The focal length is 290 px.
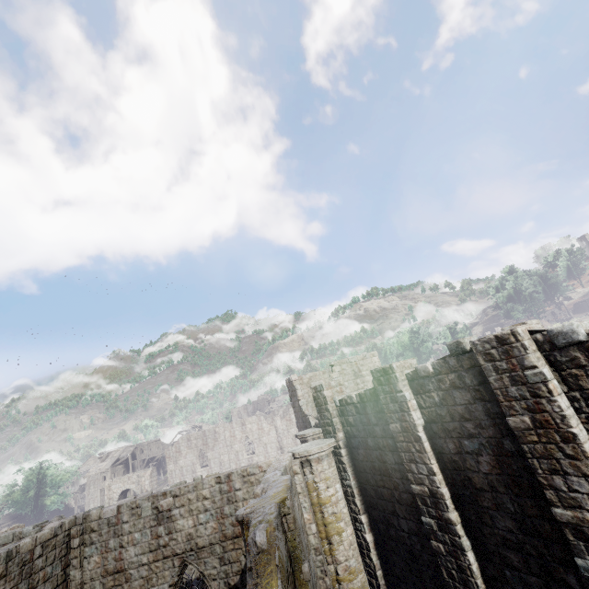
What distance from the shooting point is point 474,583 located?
8.52m

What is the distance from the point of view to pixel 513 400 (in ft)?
24.2

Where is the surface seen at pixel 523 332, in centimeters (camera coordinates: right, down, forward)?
(564, 94, 726)

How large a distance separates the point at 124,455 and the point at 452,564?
226 feet

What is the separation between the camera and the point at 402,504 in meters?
11.2

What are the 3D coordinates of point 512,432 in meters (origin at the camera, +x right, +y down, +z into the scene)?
(5.78, 3.65, 7.82)

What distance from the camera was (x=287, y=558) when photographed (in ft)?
22.7

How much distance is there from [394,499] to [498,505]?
14.1ft

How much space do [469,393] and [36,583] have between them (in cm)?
1635

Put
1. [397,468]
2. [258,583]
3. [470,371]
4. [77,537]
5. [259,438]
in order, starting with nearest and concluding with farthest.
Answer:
[258,583], [470,371], [397,468], [77,537], [259,438]

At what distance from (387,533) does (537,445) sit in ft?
26.4

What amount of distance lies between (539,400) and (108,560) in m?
16.7

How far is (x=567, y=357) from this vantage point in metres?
6.77

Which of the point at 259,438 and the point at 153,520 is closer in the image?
the point at 153,520

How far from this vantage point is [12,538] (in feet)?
41.6

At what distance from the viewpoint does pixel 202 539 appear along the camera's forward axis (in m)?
12.1

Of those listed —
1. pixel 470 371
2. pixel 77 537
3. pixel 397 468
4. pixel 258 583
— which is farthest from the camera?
pixel 77 537

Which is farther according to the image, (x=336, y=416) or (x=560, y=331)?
(x=336, y=416)

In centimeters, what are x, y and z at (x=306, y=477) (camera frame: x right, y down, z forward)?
(51, 814, 1312)

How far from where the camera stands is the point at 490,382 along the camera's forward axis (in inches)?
308

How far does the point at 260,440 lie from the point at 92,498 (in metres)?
36.5

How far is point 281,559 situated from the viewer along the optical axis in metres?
6.23

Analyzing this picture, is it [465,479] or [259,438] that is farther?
[259,438]
